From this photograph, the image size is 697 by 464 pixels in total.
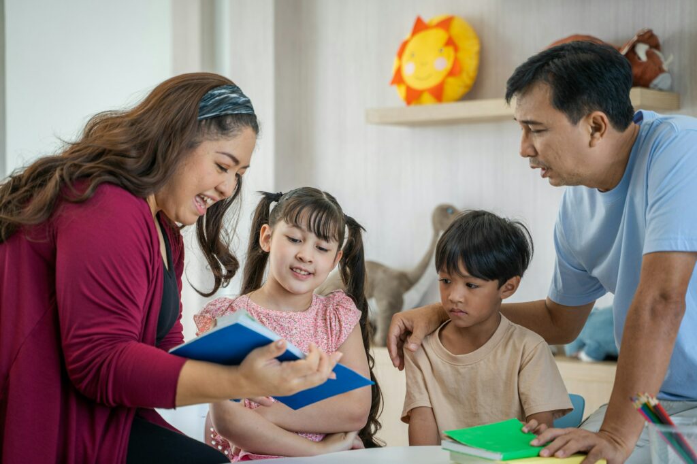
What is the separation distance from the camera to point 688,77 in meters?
2.69

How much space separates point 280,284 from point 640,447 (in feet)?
2.70

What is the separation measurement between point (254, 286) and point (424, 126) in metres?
1.44

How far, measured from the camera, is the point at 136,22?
3.82 meters

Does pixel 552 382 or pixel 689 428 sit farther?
pixel 552 382

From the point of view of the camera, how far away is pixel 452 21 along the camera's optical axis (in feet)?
9.87

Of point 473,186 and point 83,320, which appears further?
point 473,186

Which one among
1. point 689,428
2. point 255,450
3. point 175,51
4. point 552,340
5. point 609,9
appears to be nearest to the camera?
point 689,428

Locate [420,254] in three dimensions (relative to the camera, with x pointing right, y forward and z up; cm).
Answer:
(29, 327, -9)

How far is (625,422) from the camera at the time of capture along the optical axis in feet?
4.23

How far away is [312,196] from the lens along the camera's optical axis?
1857mm

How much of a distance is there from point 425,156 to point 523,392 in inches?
67.3

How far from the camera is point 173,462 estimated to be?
4.61 ft

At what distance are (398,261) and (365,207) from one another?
27 centimetres

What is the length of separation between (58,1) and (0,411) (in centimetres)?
316

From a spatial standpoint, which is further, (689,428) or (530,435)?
(530,435)

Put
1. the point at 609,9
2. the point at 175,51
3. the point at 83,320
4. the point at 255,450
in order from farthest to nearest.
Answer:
the point at 175,51, the point at 609,9, the point at 255,450, the point at 83,320

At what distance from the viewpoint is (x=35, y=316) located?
4.09ft

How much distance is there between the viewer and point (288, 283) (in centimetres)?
179

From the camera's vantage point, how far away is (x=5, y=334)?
1257mm

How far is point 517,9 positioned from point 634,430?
208 centimetres

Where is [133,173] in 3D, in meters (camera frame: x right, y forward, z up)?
(-0.35, 1.30, 0.09)

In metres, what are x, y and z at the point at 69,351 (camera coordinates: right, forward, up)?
(-0.42, 1.21, -0.18)
